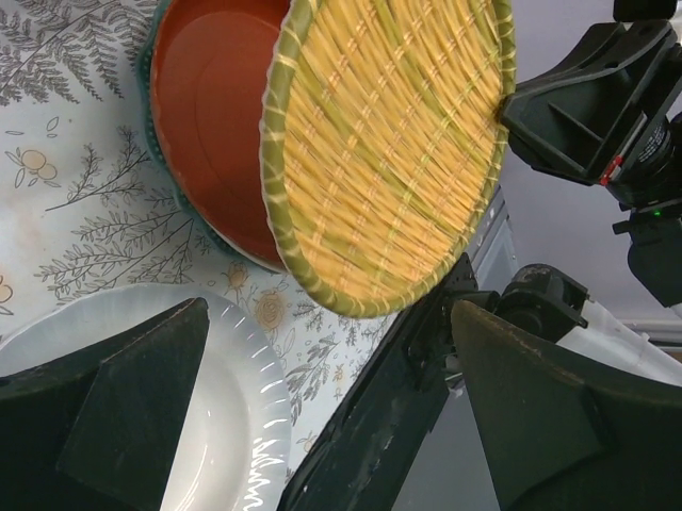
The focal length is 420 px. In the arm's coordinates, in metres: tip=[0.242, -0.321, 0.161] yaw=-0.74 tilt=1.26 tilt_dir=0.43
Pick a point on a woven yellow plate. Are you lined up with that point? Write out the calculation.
Woven yellow plate: at (385, 141)
Going straight down, the gripper lands at: (139, 318)
Offset right in the image ≈ 0.041 m
Offset up in the image ≈ 0.081 m
Image right, in the arm's axes = (cos(yaw), sin(yaw)) = (cos(-0.74), sin(-0.74)) = (0.738, -0.674)
Image up, in the arm's axes = (-sin(yaw), cos(yaw)) = (0.674, 0.738)
Move = offset right × image right + offset up × image up = 0.041 × (0.738, -0.674) + 0.081 × (0.674, 0.738) = (0.085, 0.032) m
New position = tip + move = (0.242, -0.321) + (0.085, 0.032) = (0.327, -0.289) m
Length of the move = √(0.085² + 0.032²) = 0.091 m
Lined up (within 0.02 m)? 0.091 ≥ 0.02, so no
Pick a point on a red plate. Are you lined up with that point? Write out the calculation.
Red plate: at (214, 45)
Going straight down, the gripper lands at: (139, 318)
Offset right in the image ≈ 0.006 m
Offset up in the image ≈ 0.157 m
Image right, in the arm's axes = (cos(yaw), sin(yaw)) = (cos(-0.74), sin(-0.74)) = (0.738, -0.674)
Image up, in the arm's axes = (-sin(yaw), cos(yaw)) = (0.674, 0.738)
Move = offset right × image right + offset up × image up = 0.006 × (0.738, -0.674) + 0.157 × (0.674, 0.738) = (0.110, 0.112) m
New position = tip + move = (0.242, -0.321) + (0.110, 0.112) = (0.352, -0.209) m
Length of the move = √(0.110² + 0.112²) = 0.157 m
Lined up (within 0.02 m)? 0.157 ≥ 0.02, so no
